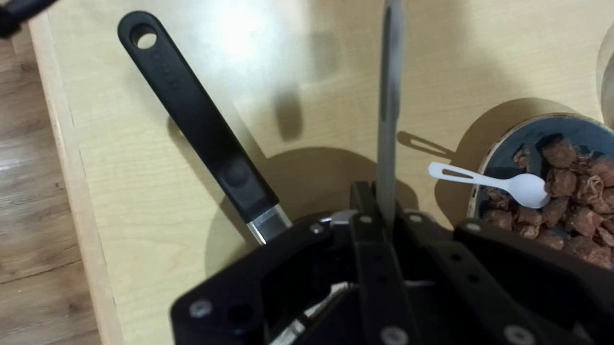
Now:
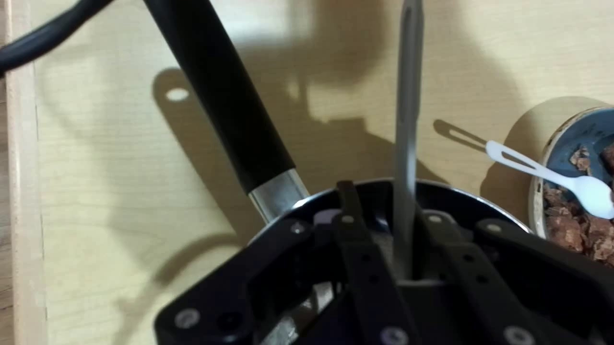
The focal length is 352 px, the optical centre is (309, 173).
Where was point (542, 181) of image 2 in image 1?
[478, 187]
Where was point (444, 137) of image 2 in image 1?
[406, 146]
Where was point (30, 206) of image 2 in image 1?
[90, 227]
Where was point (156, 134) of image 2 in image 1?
[173, 165]
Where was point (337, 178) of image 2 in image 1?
[316, 192]
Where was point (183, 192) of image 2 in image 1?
[198, 209]
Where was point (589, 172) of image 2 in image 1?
[527, 169]
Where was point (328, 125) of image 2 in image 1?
[308, 144]
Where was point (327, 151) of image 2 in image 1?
[308, 166]
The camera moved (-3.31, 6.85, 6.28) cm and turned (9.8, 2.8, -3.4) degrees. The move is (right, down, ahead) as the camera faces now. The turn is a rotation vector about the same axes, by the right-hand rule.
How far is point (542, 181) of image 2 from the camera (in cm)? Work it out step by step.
Same point in image 1: (478, 187)
Lens distortion: small
With the camera's turn undone = (478, 187) rotated by (-9.8, -2.8, 3.4) degrees = (458, 257)
Disparity in x = 458 - 542 = -84 px
Pixels from centre = 458 - 309 = 149 px
Depth = (focal length · move right - pixels from centre · move ahead) / disparity = (352 · (-3.31) - 149 · 6.28) / (-84) = (-1165.12 - 935.72) / (-84) = -2100.84 / (-84) = 25.0 cm
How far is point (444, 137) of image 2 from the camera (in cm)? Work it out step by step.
Same point in image 1: (406, 146)
Lens distortion: small
With the camera's turn undone = (406, 146) rotated by (-9.8, -2.8, 3.4) degrees = (388, 212)
Disparity in y = 212 - 137 = 75 px
Pixels from centre = 212 - 173 = 39 px
Depth = (focal length · move down - pixels from centre · move ahead) / disparity = (352 · 6.85 - 39 · 6.28) / 75 = (2411.2 - 244.92) / 75 = 2166.28 / 75 = 28.9 cm
